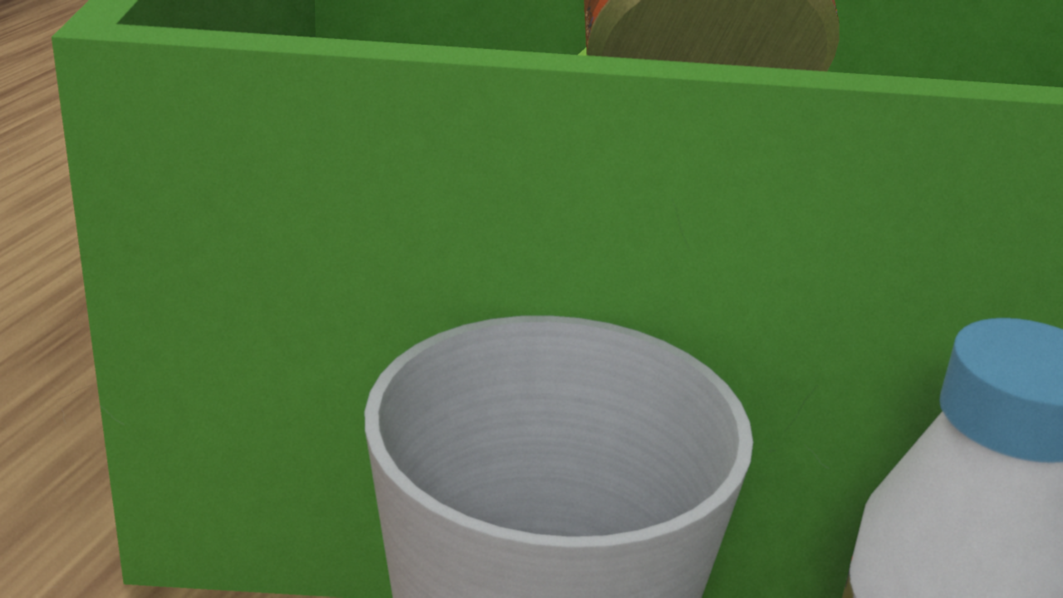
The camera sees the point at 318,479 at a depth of 36 cm.
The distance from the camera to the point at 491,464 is 34 cm.
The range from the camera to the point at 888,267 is 33 cm.
